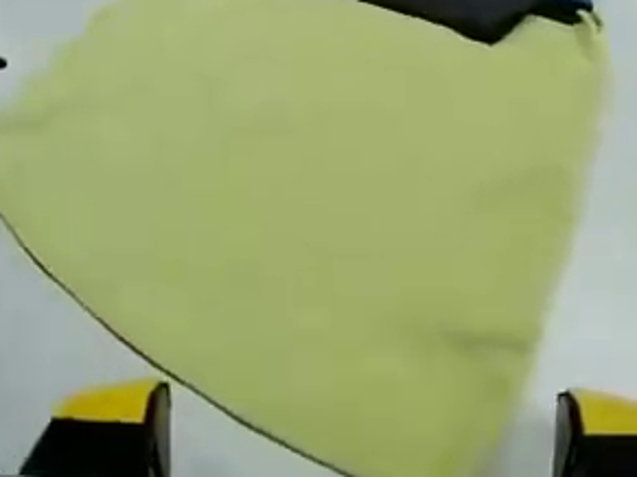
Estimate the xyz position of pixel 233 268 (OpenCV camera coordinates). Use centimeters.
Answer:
(-3.0, 1.1, 16.2)

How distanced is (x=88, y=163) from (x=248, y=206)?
10.0 centimetres

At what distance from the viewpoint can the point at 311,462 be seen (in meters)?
0.124

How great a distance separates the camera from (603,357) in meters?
0.118

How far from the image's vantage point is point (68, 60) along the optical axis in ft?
0.905

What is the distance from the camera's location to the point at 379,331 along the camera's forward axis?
140 mm

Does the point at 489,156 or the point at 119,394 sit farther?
the point at 489,156

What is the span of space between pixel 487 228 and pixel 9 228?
0.226m

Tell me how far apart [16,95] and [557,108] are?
0.342 m

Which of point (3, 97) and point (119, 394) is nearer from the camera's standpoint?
point (119, 394)

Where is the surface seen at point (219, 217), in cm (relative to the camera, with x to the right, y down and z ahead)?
(-3.8, -0.7, 17.5)

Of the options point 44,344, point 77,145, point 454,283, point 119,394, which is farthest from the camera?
point 77,145

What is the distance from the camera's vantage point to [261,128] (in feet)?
0.641

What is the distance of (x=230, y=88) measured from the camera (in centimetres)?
21.4

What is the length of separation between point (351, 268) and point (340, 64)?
107 mm

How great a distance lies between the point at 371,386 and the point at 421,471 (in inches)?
1.18

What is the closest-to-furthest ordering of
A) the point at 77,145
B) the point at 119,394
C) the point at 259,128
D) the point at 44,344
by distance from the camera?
the point at 119,394, the point at 44,344, the point at 259,128, the point at 77,145

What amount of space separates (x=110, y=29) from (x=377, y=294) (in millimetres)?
273

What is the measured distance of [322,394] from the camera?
0.133 m

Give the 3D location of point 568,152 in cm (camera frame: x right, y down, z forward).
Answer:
(9.6, -3.1, 15.6)

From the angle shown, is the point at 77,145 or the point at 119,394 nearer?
the point at 119,394

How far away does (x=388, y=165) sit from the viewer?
17.1 cm

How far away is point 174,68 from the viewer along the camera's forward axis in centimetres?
23.5
